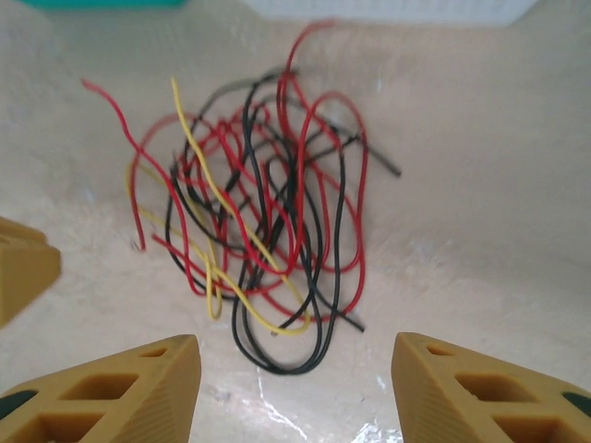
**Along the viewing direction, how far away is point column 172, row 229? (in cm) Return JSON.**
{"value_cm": 28.9}

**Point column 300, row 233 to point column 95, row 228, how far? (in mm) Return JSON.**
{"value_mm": 191}

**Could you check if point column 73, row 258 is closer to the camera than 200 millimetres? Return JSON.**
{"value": false}

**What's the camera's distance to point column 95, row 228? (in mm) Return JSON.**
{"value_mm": 311}

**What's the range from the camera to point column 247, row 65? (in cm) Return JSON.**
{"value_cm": 29.7}

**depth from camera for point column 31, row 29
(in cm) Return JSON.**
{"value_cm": 38.4}

